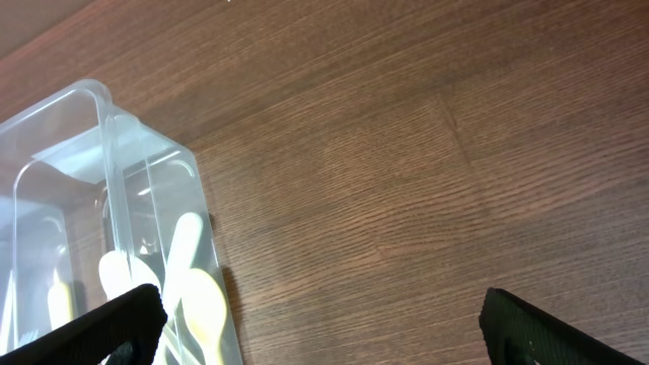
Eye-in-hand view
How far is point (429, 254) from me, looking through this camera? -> 8.4 in
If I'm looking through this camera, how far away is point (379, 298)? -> 8.5 in
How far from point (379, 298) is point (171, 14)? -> 13.1 in
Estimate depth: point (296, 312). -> 9.0 in
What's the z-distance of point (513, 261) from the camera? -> 7.8 in
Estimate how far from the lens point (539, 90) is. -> 8.6 in
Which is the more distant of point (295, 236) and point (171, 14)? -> Point (171, 14)
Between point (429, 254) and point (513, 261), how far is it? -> 1.9 in
